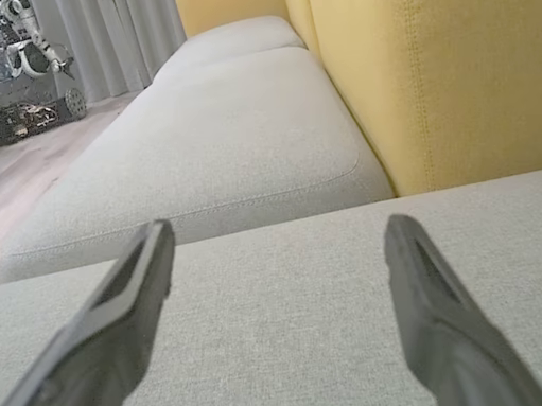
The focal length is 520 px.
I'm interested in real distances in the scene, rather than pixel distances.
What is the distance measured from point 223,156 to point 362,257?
40.1 cm

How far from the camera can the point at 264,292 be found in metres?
0.380

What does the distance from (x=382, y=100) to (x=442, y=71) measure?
12.4 cm

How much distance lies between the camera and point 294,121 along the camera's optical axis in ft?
2.755

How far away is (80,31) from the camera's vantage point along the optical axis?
11.986 ft

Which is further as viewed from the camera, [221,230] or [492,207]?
[221,230]

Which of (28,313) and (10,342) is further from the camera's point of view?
(28,313)

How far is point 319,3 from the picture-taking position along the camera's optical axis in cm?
123.0

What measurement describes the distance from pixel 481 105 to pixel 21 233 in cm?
62.1

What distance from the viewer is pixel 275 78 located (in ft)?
3.756

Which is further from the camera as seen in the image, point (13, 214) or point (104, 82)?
point (104, 82)

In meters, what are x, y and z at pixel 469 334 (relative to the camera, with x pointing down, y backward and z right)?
(0.019, -0.077, 0.029)

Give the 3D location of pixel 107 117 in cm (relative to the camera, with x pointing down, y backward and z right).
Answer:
(-52.7, -319.8, -100.1)

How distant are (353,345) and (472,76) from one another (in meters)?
0.368

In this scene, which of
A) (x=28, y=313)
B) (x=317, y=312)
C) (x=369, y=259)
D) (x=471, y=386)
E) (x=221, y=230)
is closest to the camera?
(x=471, y=386)

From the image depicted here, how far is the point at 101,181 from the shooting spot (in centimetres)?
79.5

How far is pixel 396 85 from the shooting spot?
60.8 centimetres

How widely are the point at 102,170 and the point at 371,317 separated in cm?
62.6

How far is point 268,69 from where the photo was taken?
1.257 m

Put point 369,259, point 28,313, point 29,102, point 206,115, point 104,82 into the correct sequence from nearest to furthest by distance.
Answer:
point 369,259, point 28,313, point 206,115, point 29,102, point 104,82

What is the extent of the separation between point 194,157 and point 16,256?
0.279 m

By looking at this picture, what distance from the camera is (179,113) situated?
102.0 centimetres

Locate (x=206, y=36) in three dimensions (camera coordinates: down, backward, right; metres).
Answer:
(-0.791, -2.471, -0.308)
